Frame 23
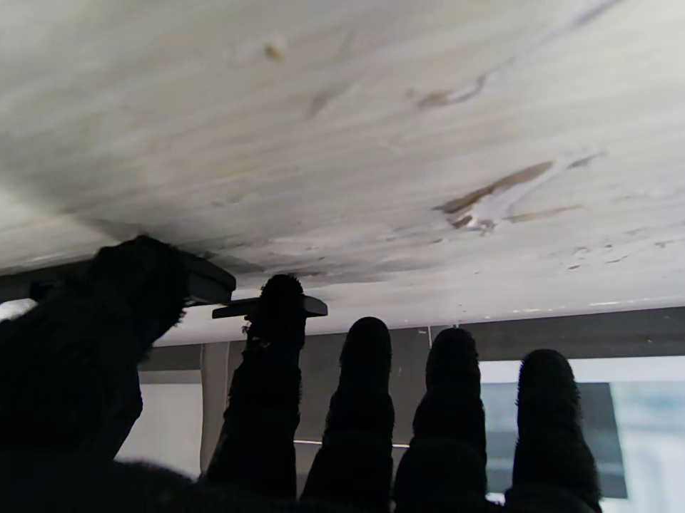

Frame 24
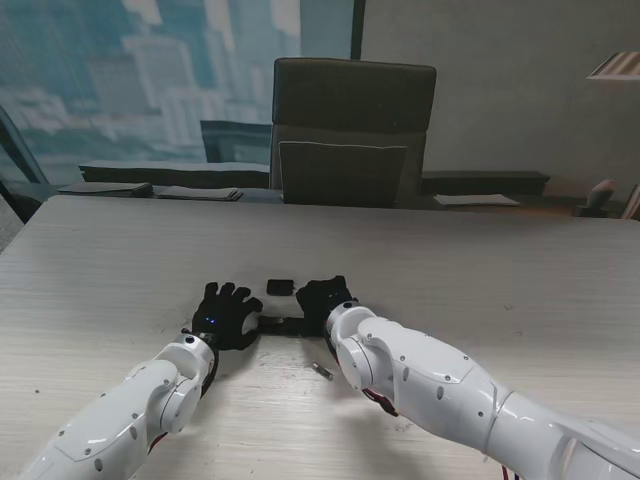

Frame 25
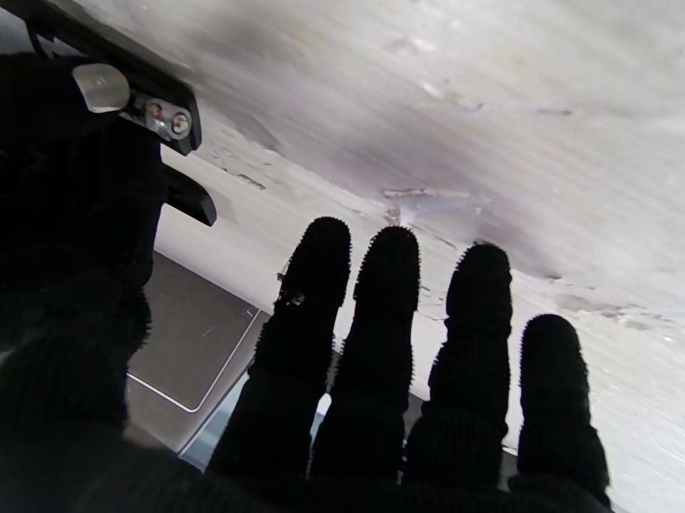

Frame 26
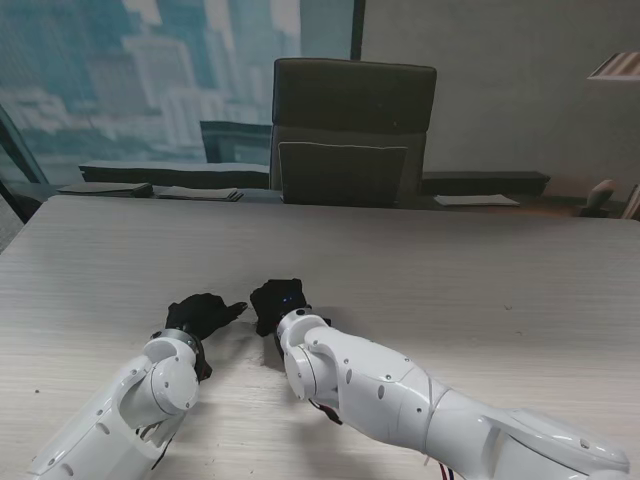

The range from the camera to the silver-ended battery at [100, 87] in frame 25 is 10 cm.
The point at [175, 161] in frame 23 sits 6 cm from the camera.
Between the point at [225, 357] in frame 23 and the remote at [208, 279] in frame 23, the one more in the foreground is the remote at [208, 279] in frame 23.
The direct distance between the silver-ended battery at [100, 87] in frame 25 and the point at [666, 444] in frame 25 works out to 29 cm.
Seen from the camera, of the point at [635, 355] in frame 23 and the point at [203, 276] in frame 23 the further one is the point at [635, 355] in frame 23.
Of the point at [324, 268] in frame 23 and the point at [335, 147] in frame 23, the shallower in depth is the point at [335, 147] in frame 23.
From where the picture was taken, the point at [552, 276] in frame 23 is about 17 cm away.
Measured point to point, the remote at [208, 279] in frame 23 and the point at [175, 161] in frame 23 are 6 cm apart.
